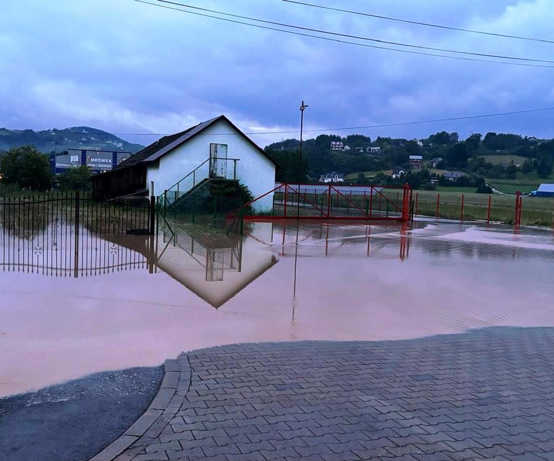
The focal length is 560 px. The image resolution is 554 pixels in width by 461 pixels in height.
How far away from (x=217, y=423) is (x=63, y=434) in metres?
1.22

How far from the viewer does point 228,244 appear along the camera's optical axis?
18625mm

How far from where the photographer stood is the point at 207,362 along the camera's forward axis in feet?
20.7

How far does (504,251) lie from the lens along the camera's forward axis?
19469 millimetres

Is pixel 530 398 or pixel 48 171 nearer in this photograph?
pixel 530 398

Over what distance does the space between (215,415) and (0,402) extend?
200 centimetres

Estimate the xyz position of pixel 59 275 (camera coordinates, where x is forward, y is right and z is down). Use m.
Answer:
(11.48, -4.47, 0.93)

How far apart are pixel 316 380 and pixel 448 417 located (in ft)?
4.64

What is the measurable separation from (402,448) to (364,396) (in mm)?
1089

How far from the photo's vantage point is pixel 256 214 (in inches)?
1442

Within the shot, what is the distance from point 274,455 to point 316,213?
37.8 meters

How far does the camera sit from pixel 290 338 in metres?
7.57

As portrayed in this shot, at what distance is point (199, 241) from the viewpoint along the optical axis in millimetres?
19078

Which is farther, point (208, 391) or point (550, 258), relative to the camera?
point (550, 258)

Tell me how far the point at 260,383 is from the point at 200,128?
33.9m

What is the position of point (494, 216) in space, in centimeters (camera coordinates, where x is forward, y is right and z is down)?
(4431, 1719, -113)

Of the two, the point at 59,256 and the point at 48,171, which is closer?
the point at 59,256

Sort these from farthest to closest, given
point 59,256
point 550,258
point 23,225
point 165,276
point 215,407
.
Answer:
1. point 23,225
2. point 550,258
3. point 59,256
4. point 165,276
5. point 215,407

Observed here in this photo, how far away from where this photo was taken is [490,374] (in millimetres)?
6289

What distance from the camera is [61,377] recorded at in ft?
19.0

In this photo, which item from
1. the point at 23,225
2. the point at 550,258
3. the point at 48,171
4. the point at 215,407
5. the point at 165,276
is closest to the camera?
the point at 215,407

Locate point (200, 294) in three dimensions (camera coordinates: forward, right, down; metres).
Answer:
(10.15, -1.39, 1.17)

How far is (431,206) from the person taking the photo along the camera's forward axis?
5991cm
